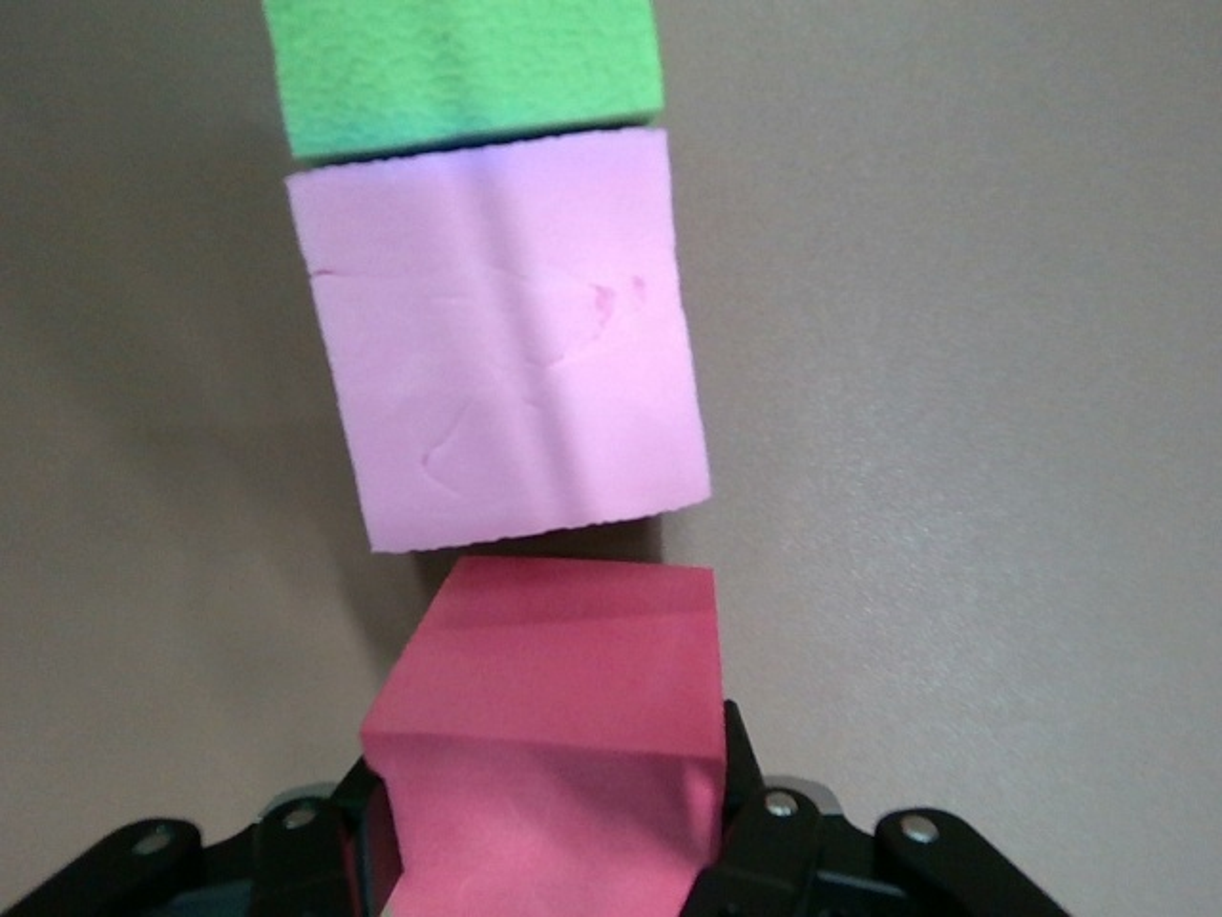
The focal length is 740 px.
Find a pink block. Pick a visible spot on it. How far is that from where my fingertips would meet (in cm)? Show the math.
Where the fingertips would meet: at (567, 730), depth ≈ 16.4 cm
Pink block: at (493, 281), depth ≈ 12.0 cm
Ahead = object depth - fingertip depth = 12.0 - 16.4 = -4.4 cm
Right of the fingertips ≈ -0.9 cm
Down from the fingertips ≈ -8.9 cm
Straight-line distance = sqrt(ahead^2 + right^2 + down^2) = sqrt((-4.4)^2 + (-0.9)^2 + (-8.9)^2) = 10.0 cm
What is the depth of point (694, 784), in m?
0.113
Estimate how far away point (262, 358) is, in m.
0.187
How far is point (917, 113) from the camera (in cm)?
16.8
